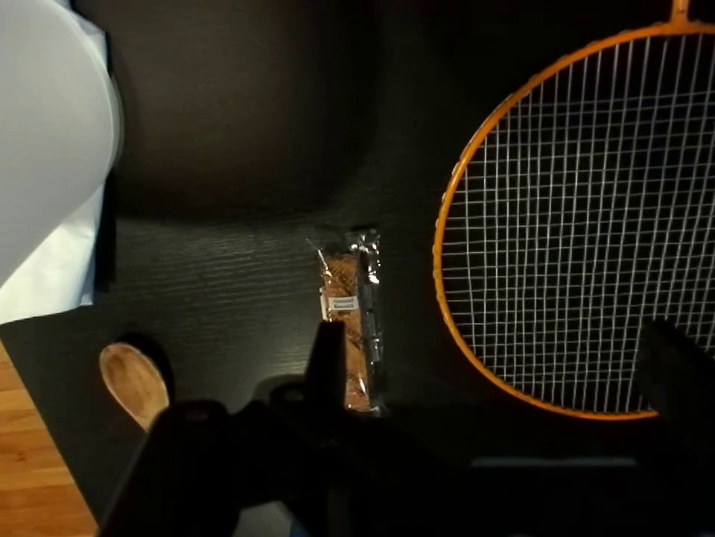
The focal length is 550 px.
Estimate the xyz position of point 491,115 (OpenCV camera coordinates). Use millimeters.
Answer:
(85, -97, 345)

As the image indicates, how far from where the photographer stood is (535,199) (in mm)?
366

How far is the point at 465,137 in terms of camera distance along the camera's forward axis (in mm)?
359

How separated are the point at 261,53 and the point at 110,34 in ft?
0.303

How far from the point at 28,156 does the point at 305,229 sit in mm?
180

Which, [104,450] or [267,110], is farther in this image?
[104,450]

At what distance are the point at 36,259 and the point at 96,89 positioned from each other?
0.120m

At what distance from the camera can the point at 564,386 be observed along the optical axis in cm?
42.8

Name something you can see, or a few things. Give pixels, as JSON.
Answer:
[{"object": "racket strings", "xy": [640, 224]}]

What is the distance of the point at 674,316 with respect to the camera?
399mm

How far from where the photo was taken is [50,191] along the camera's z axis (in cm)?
27.6

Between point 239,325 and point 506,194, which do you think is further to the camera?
point 239,325

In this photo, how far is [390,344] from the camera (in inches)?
16.83

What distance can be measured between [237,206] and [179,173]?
44 millimetres

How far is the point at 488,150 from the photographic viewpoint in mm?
355

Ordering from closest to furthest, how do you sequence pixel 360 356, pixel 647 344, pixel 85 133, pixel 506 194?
pixel 647 344 < pixel 85 133 < pixel 506 194 < pixel 360 356

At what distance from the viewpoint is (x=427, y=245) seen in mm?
391

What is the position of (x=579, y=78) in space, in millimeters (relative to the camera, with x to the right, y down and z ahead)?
(139, -118, 334)
